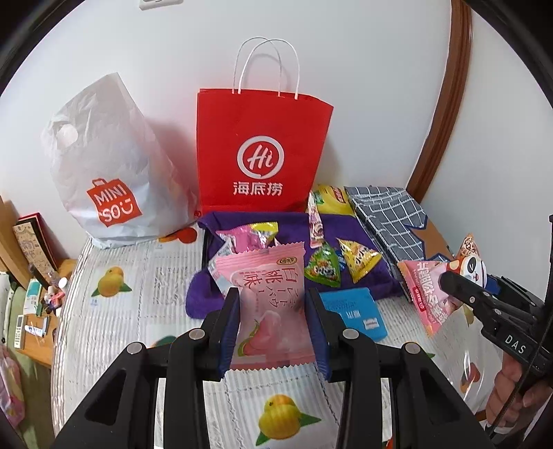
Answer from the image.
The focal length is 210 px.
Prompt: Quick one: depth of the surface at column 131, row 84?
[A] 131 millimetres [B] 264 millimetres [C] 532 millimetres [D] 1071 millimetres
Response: [B] 264 millimetres

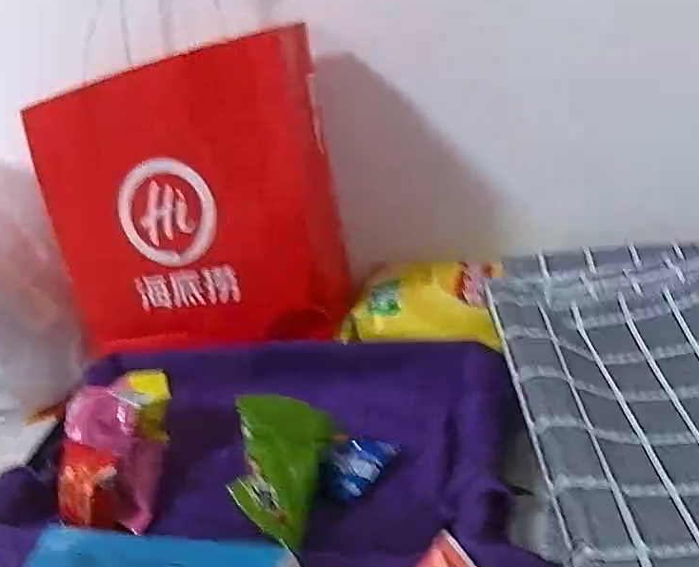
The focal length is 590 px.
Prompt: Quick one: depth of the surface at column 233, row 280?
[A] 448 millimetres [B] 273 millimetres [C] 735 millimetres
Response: [A] 448 millimetres

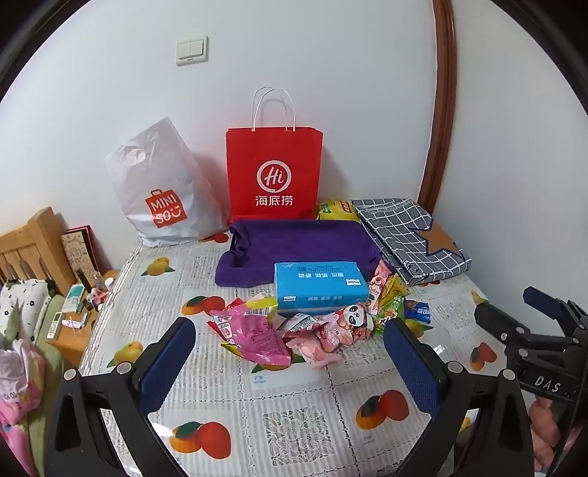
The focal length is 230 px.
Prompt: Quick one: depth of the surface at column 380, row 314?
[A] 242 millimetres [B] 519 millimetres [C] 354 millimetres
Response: [C] 354 millimetres

